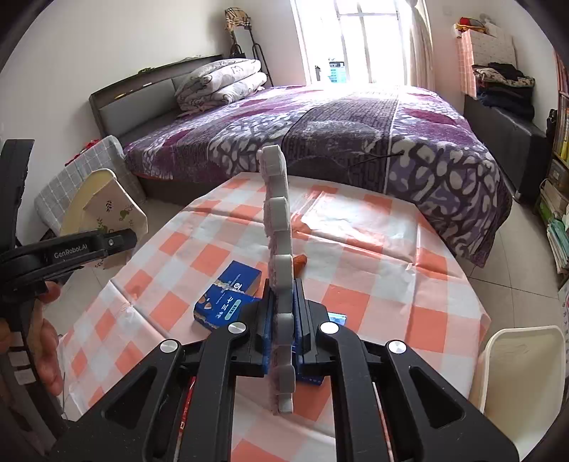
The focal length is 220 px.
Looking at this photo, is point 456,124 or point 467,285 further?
point 456,124

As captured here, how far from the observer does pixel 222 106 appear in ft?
4.560

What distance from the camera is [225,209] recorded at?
43.1 cm

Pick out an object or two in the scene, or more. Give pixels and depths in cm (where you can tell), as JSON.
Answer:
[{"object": "white bin", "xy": [519, 387]}, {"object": "notched white foam strip", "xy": [278, 255], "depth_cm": 9.7}, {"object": "blue carton", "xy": [227, 300], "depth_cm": 24.3}, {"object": "orange peel", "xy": [300, 260], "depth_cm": 29.9}]

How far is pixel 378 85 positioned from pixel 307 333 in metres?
1.746

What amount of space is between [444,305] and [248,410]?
0.266 meters

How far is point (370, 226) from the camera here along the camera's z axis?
0.340 meters

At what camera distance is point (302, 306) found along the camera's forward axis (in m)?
0.090

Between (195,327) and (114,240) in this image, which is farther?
(195,327)

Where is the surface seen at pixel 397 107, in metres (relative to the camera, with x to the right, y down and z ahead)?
(0.395, -0.438, 0.606)

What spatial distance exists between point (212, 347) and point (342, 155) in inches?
18.31

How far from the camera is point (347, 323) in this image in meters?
0.235

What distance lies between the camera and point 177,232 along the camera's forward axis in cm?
42.5

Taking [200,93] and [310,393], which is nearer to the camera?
[310,393]

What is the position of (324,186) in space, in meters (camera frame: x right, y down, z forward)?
(0.083, -0.098, 0.453)

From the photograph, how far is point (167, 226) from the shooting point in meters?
0.452

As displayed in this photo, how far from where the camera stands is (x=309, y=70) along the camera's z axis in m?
2.061

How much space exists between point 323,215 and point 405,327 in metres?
0.227
